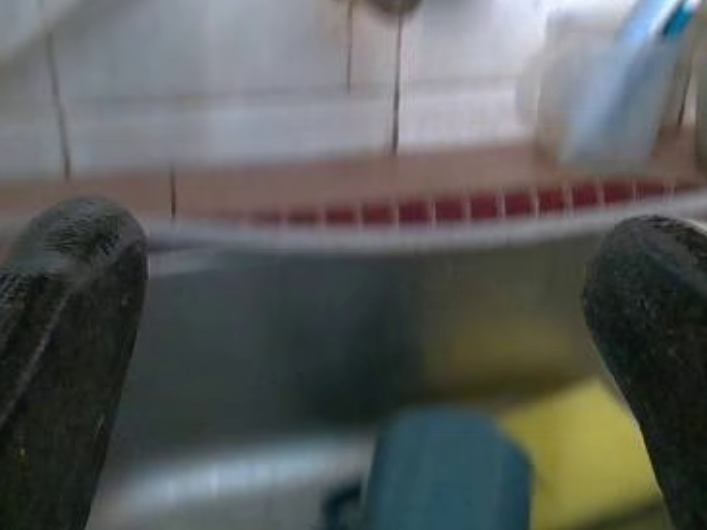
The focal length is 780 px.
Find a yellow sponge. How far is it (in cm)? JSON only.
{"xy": [557, 426], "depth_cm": 42.7}
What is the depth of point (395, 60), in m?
0.44
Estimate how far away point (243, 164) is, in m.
0.44
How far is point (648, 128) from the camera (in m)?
0.41
